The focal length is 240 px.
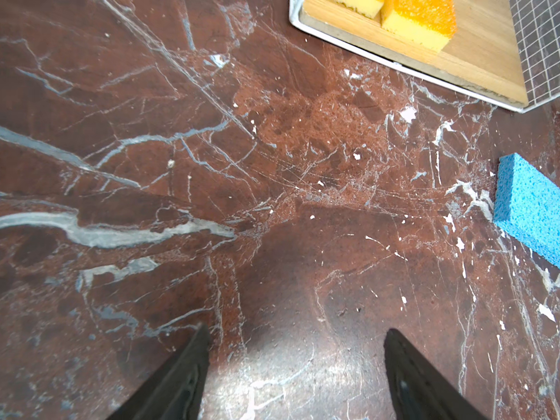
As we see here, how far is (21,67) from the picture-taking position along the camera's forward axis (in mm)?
139

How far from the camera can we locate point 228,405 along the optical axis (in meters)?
0.138

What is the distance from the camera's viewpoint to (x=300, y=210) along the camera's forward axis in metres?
0.171

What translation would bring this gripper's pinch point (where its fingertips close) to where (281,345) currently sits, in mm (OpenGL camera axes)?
(-4, -30, -57)

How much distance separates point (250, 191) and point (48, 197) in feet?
0.346

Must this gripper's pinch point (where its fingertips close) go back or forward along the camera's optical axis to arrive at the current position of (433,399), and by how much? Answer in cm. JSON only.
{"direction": "back", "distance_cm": 3.5}

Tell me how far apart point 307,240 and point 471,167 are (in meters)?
0.201

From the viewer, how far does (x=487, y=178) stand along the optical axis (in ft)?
0.780

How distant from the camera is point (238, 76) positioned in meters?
0.175

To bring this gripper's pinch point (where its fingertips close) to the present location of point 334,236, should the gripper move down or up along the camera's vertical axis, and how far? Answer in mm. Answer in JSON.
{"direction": "up", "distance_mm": 32}

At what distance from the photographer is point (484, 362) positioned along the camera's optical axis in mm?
195

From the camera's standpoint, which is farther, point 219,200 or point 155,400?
point 219,200

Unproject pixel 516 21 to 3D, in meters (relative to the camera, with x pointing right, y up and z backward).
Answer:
(0.303, 0.225, -0.278)

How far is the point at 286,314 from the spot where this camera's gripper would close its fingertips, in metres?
0.063

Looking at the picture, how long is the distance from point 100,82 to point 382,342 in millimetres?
247

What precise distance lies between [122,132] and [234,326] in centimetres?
12.7

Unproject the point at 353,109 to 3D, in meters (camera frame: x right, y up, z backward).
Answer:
(0.065, 0.081, -0.200)

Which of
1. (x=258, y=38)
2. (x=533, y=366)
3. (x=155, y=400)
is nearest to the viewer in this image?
(x=155, y=400)

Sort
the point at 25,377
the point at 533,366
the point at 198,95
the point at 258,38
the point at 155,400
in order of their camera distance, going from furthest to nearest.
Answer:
the point at 533,366, the point at 258,38, the point at 198,95, the point at 25,377, the point at 155,400

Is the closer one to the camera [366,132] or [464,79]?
[366,132]

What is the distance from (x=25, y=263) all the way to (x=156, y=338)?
2.82 inches

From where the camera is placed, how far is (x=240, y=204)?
15.9cm

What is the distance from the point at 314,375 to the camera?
0.154m

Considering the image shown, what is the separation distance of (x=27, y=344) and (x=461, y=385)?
28.6 cm

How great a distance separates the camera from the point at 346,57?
0.683 feet

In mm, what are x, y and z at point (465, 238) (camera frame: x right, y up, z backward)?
(178, -25, -213)

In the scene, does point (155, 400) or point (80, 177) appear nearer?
point (155, 400)
